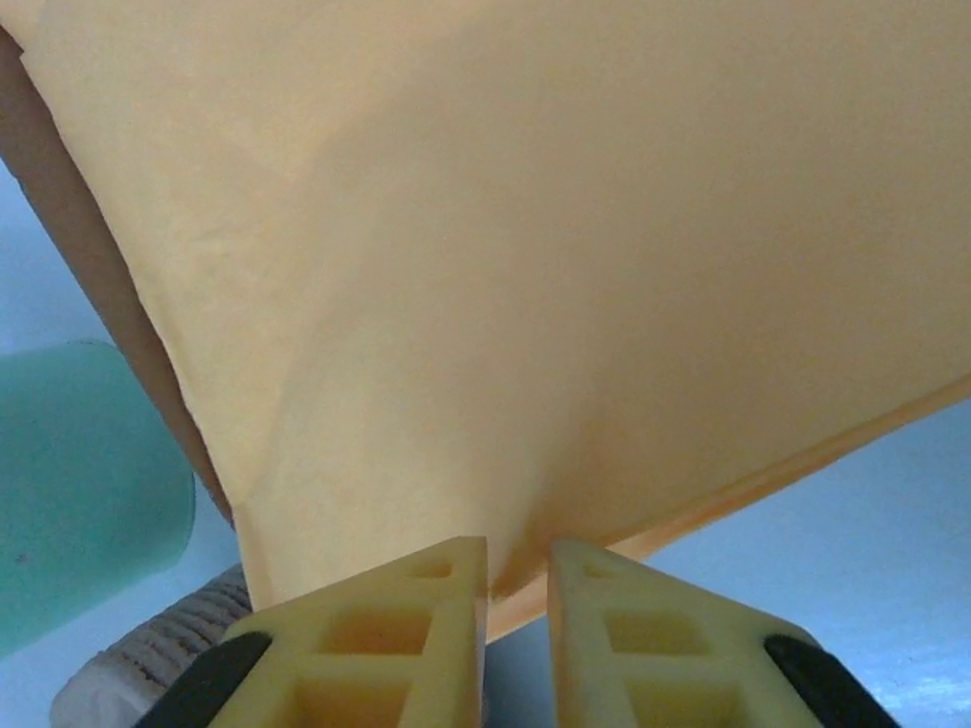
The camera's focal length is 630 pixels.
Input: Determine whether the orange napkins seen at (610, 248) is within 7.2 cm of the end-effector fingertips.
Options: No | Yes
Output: Yes
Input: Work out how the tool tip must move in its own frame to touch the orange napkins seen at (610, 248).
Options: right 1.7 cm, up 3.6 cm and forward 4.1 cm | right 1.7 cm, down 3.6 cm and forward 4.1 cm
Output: right 1.7 cm, up 3.6 cm and forward 4.1 cm
